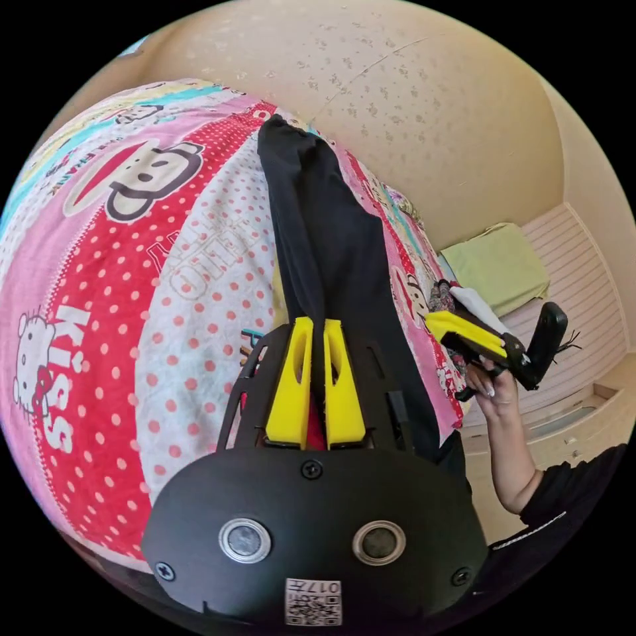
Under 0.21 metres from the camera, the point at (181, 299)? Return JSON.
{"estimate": true}

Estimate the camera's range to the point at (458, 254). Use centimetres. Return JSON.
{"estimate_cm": 168.6}

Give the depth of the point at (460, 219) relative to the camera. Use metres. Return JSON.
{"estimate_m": 1.404}

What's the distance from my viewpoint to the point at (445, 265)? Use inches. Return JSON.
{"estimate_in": 70.2}

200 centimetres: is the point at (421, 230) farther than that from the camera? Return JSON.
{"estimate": false}

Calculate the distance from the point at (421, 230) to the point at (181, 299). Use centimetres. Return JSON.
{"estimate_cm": 163.8}

